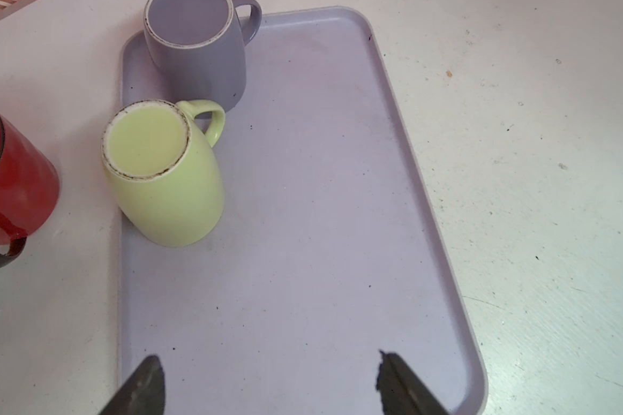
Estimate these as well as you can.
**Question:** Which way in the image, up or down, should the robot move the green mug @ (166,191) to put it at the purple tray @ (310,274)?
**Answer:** down

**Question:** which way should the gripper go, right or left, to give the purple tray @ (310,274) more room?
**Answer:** left

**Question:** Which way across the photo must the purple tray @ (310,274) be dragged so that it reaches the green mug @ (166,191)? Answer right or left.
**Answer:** left

